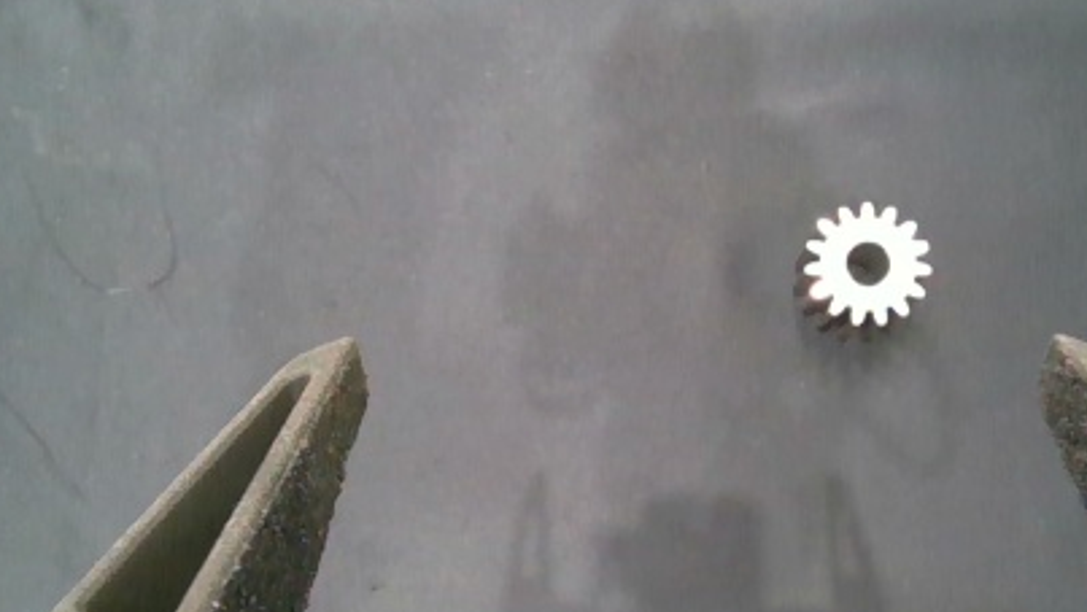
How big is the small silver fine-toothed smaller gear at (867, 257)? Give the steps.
Real size ≈ 4.4 cm
Edge pixels: (845, 336), (881, 211)
Size in the image = sqrt((881 - 845)^2 + (336 - 211)^2) = 130 px
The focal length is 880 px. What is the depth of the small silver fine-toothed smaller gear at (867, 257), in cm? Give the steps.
Distance = focal length * real size / size in the image = 880 * 4.4 / 130 = 29.8 cm
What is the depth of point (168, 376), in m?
0.318
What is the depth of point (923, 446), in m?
0.308
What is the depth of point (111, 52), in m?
0.330
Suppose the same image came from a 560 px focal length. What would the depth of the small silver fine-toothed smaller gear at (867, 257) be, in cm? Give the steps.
Distance = focal length * real size / size in the image = 560 * 4.4 / 130 = 19.0 cm
